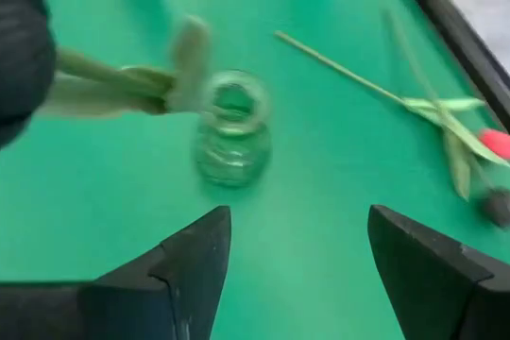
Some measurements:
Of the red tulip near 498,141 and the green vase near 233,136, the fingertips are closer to the green vase.
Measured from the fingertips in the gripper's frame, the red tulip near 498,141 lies 256 mm to the right, 42 mm down and 253 mm forward.
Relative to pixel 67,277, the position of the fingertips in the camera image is higher.
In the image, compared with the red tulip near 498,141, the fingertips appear lower.
